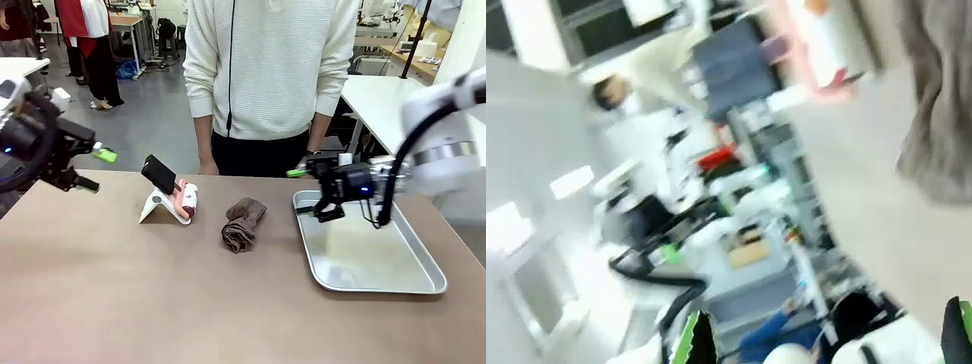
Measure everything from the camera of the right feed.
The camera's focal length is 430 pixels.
- depth from camera for the cloth seen at (956, 64)
[A] 9 cm [B] 19 cm [C] 40 cm [D] 5 cm
- B
- depth from camera for the roller seen at (826, 29)
[A] 35 cm [B] 17 cm
- A
- depth from camera for the surface at (502, 303)
[A] 230 cm [B] 1672 cm [C] 863 cm [D] 446 cm
- A
- depth from camera for the surface at (883, 345)
[A] 142 cm [B] 69 cm [C] 290 cm
- B
